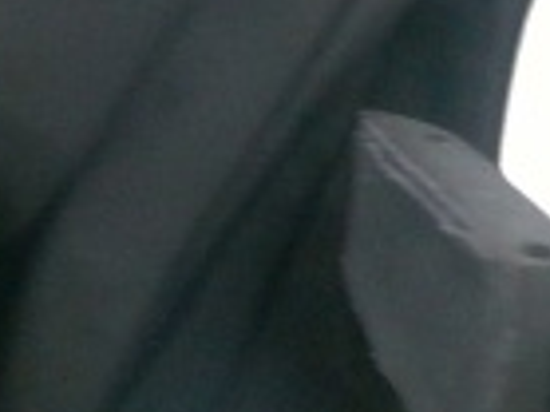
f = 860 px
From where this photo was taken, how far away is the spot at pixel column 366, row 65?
Along the camera's viewing axis, the spot at pixel column 366, row 65 is 5.2 inches out.
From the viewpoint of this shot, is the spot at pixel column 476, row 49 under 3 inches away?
No.
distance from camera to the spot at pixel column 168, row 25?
Along the camera's viewing axis, the spot at pixel column 168, row 25 is 5.2 inches out.
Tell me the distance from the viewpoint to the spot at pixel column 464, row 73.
The estimated depth of the spot at pixel column 464, row 73 from the camera is 5.3 inches.
